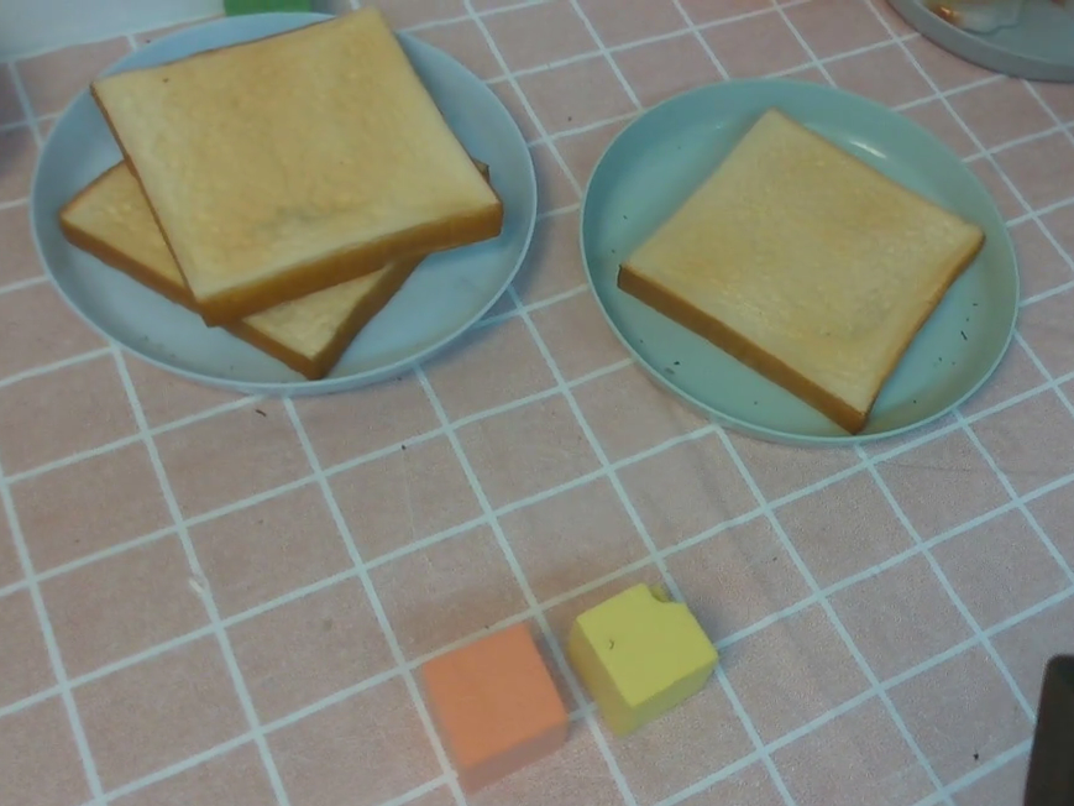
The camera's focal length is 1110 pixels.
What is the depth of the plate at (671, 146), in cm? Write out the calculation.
True size: about 18.9 cm
Opposite edges: (614, 140), (984, 380)
Apparent size = sqrt((984 - 614)^2 + (380 - 140)^2) = 441 px
Distance = focal length * true size / apparent size = 1110 * 18.9 / 441 = 47.6 cm
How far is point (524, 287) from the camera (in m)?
0.461
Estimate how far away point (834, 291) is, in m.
0.463
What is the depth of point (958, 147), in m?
0.559
